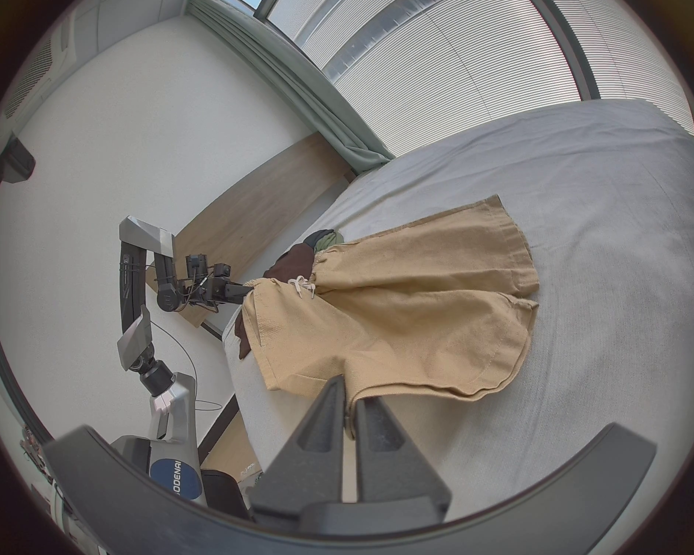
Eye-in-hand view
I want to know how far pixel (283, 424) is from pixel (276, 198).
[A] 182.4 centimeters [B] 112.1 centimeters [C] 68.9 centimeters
[B] 112.1 centimeters
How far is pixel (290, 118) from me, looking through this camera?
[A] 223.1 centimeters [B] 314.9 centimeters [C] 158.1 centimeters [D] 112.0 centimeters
[D] 112.0 centimeters
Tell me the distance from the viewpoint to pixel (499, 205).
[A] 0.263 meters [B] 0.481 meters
[A] 0.263 meters
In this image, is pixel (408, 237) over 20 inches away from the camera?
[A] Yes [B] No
[B] No
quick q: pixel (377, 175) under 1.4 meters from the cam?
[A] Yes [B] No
[A] Yes
